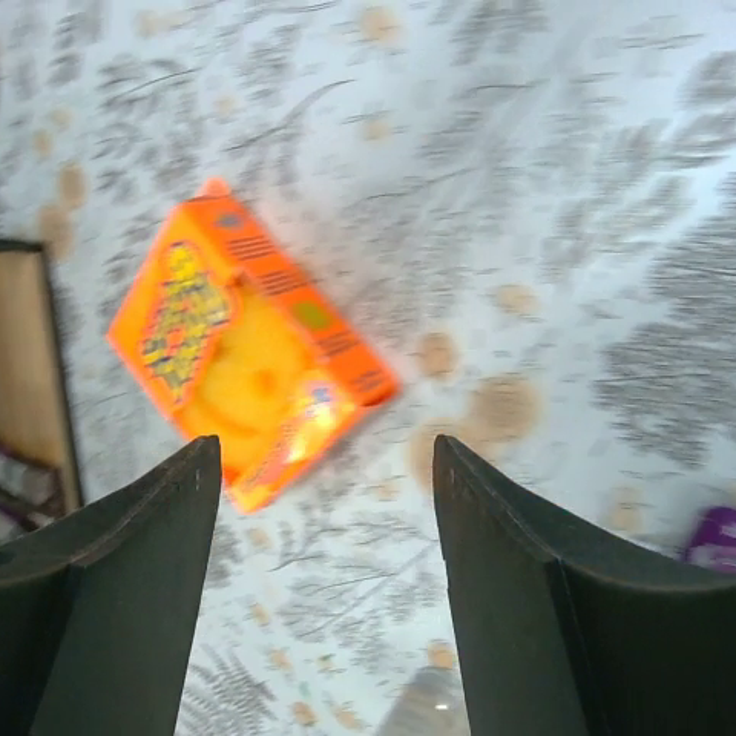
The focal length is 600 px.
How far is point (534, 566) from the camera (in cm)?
7.5
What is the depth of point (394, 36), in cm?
25.3
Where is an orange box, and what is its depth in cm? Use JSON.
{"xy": [235, 345], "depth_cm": 29.9}
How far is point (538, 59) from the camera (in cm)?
22.6
